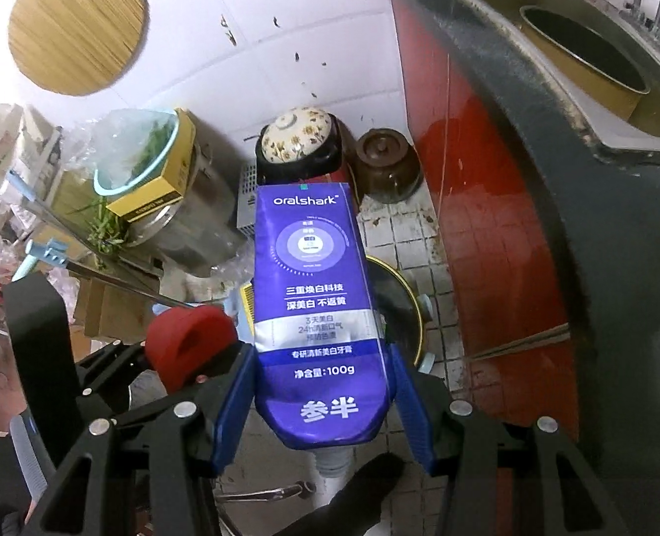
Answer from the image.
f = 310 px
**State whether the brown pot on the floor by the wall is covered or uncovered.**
covered with a lid

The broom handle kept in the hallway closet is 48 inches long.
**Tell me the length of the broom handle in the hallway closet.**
48 inches

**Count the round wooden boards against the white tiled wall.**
one

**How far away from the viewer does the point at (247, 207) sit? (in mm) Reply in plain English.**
Maybe 992 mm.

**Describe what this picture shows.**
A gripper with blue-padded jaws holds a purple toothpaste tube above a cluttered, tiled kitchen floor, with pots by the wall and a dark counter on the right.

